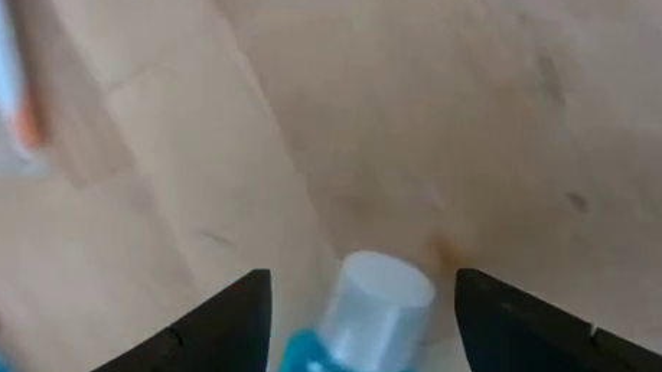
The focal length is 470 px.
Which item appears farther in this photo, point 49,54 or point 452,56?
point 49,54

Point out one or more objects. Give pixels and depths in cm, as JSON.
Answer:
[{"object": "pale cap", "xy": [352, 365], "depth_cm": 11.3}]

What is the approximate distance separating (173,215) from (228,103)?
39 mm

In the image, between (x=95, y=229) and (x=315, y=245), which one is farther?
(x=95, y=229)

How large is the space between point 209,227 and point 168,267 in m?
0.022

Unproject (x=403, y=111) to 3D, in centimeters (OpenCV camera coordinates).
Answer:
(1.7, -1.7, 10.9)

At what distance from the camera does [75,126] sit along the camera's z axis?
14.0 centimetres

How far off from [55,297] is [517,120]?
0.532 feet

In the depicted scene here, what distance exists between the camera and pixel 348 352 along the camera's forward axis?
112mm

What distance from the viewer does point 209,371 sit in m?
0.063

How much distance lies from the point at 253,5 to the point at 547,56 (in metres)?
0.068

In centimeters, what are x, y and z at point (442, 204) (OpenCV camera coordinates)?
(2.6, 0.4, 11.2)

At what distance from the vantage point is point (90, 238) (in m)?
0.150

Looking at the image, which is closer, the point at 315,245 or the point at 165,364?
the point at 165,364

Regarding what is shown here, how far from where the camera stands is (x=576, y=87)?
97 millimetres

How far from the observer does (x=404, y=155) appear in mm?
112

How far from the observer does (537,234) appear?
107 millimetres

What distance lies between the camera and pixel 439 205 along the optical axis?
0.369 ft
